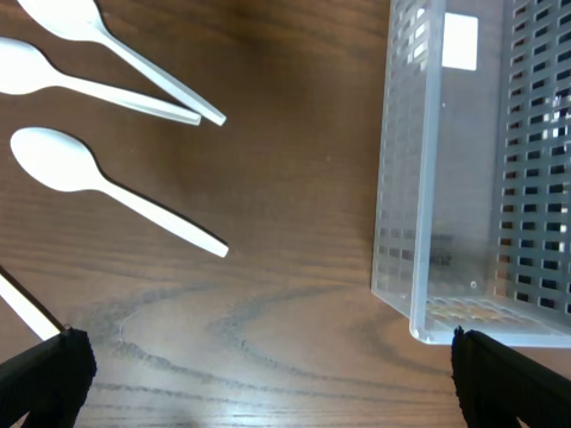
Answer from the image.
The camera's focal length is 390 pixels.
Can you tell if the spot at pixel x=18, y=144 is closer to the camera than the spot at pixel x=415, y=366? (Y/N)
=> Y.
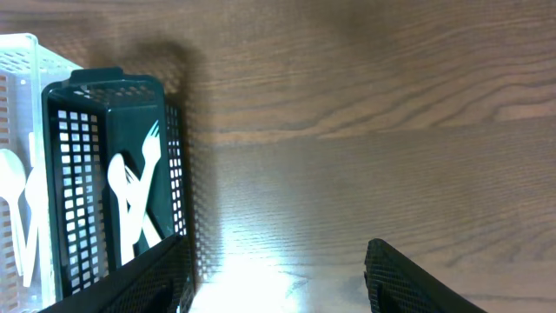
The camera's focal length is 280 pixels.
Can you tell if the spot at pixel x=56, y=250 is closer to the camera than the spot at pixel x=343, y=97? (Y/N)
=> Y.
